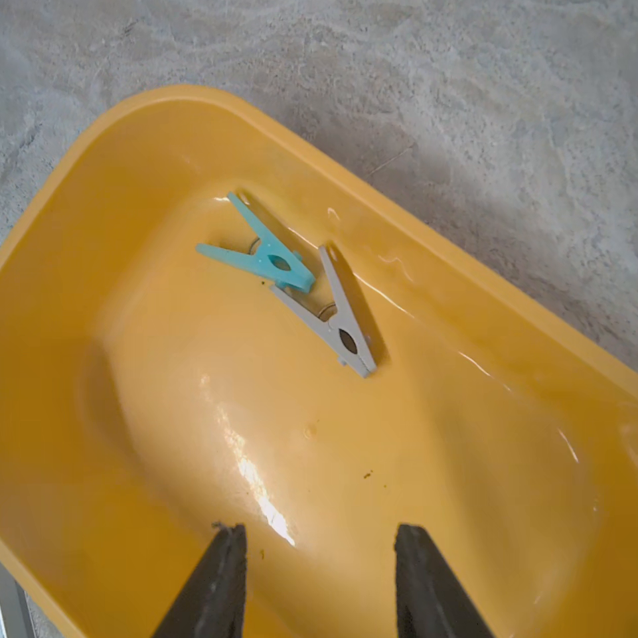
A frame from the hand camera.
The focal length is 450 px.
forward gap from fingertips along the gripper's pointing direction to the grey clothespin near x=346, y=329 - 4.1 in
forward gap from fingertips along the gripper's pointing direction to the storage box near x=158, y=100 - 4.2 in
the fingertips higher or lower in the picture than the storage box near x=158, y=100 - lower
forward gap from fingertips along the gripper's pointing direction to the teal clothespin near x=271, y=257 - 5.0 in
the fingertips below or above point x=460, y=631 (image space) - above
